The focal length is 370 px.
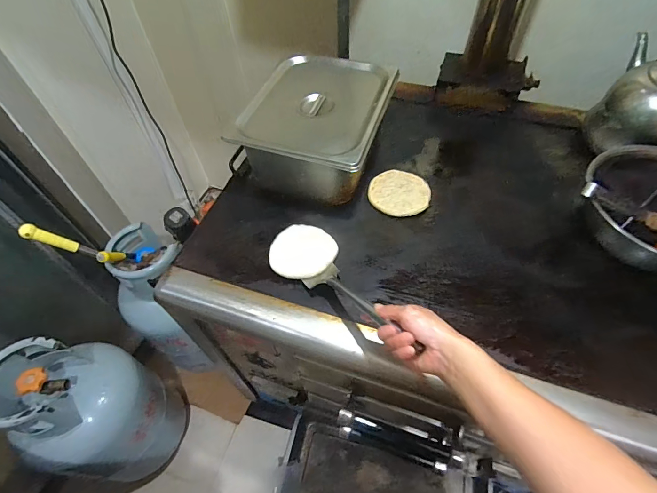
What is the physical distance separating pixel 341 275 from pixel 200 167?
1053 millimetres

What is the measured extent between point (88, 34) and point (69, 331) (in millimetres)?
814

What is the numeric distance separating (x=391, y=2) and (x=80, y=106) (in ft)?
2.890

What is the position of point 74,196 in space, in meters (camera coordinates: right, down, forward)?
(-0.815, -0.159, 1.170)

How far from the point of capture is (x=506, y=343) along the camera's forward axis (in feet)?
1.896

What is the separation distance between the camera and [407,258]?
686 millimetres

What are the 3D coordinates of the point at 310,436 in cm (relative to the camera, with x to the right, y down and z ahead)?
(-6.5, 69.1, 132.6)

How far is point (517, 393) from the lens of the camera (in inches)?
13.68

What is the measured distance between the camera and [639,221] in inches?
24.52

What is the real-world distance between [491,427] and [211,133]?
1.347 meters

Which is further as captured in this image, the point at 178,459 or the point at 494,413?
the point at 178,459

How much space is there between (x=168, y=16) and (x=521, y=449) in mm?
1334

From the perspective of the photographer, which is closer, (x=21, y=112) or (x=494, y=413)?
(x=494, y=413)

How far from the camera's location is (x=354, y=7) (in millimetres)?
1066

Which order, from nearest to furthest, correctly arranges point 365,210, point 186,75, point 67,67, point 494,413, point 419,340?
point 494,413
point 419,340
point 365,210
point 67,67
point 186,75

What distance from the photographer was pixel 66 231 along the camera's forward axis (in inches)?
47.89

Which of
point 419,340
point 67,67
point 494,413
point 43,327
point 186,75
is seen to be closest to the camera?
point 494,413

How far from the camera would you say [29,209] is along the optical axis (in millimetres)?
1124

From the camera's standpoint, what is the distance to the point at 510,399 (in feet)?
1.134

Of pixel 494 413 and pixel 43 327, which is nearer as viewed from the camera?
pixel 494 413

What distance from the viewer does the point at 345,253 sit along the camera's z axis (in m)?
0.690

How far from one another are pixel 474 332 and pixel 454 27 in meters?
0.861

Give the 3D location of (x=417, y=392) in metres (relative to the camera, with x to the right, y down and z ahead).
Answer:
(0.140, 0.230, 0.574)
